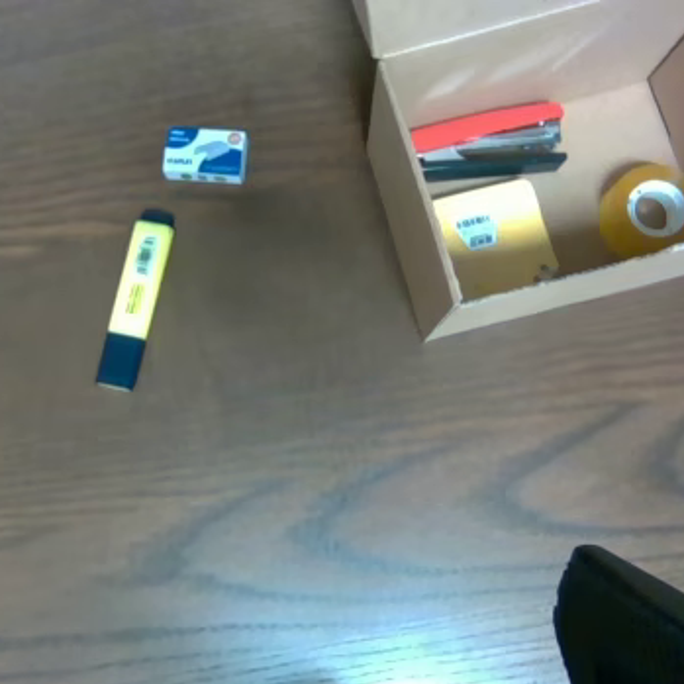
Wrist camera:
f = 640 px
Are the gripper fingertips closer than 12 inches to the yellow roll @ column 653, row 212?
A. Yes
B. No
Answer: B
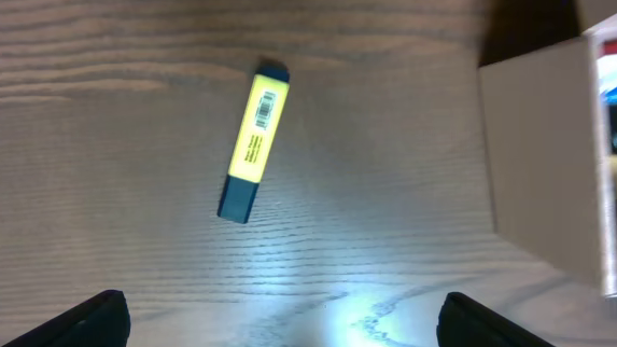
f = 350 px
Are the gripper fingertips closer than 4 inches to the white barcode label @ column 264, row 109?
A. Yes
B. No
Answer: B
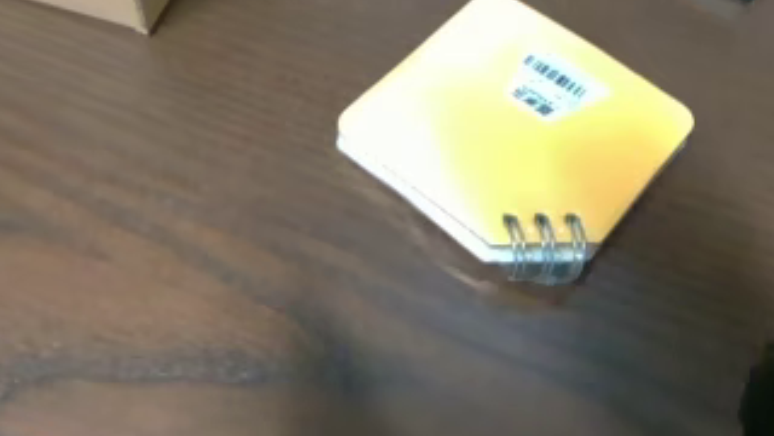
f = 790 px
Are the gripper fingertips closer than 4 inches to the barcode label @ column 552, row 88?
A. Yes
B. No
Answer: B
